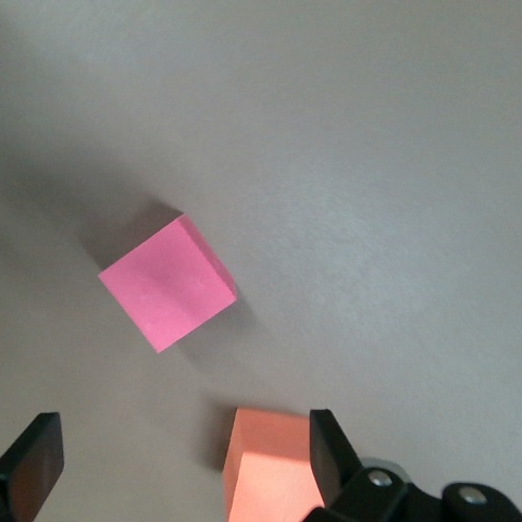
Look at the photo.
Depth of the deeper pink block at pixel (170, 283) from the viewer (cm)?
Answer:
approx. 24.7 cm
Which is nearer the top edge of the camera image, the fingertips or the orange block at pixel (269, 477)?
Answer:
the fingertips
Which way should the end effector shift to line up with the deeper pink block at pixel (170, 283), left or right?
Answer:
left
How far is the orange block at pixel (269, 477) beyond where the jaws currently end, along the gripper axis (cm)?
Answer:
approx. 9.4 cm
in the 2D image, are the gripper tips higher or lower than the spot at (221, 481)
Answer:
higher
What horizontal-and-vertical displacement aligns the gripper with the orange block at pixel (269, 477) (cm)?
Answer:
right: 4.7 cm, down: 9.0 cm
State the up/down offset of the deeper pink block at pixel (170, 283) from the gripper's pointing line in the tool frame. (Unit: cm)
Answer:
up: 3.8 cm
